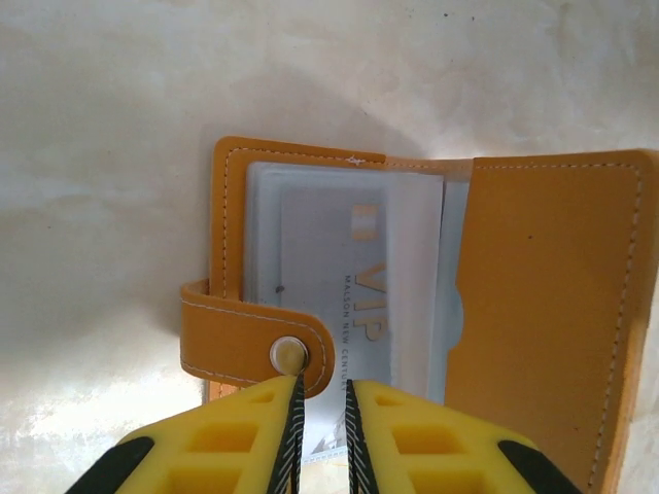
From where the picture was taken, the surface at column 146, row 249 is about 11.3cm away.
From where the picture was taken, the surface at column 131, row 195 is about 10.9cm away.
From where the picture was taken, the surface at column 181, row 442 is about 6.3cm away.
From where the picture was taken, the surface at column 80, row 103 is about 10.1cm away.
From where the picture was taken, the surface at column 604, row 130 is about 19.1cm away.
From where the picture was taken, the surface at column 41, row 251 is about 10.2cm away.
